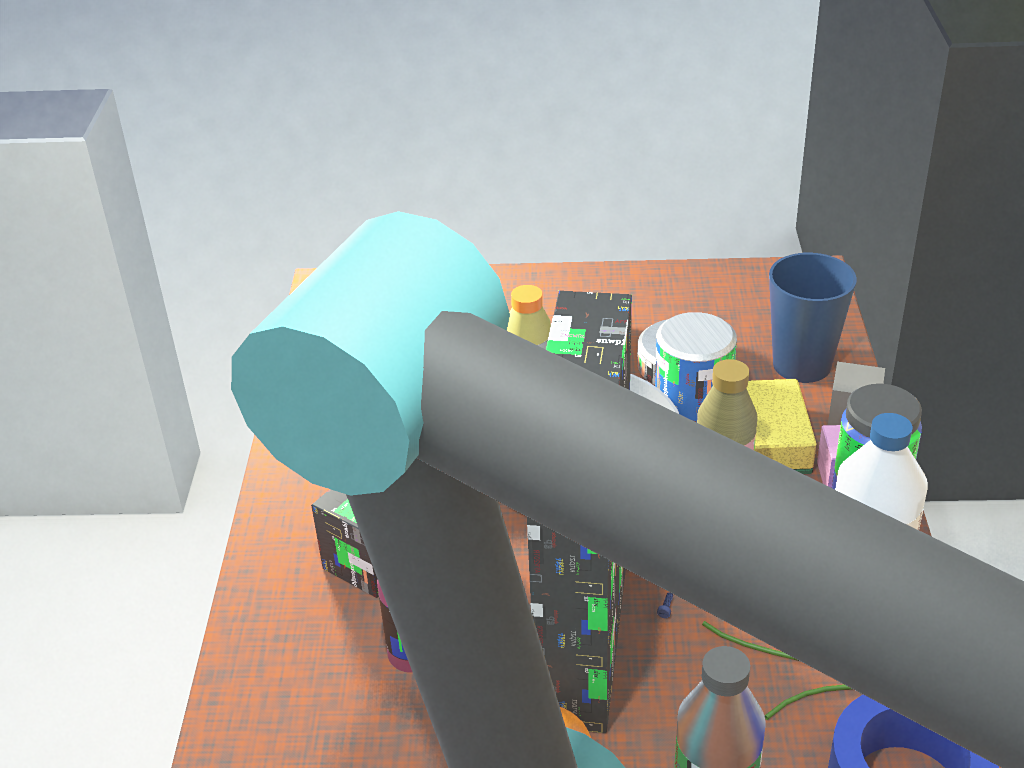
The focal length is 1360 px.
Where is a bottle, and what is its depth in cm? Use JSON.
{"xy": [721, 716], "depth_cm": 86.9}
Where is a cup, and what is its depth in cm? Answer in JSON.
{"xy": [806, 319], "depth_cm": 131.4}
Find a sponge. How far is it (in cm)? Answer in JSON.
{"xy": [783, 424], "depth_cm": 126.8}
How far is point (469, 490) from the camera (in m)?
0.675
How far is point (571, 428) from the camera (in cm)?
59.0
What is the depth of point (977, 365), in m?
2.078
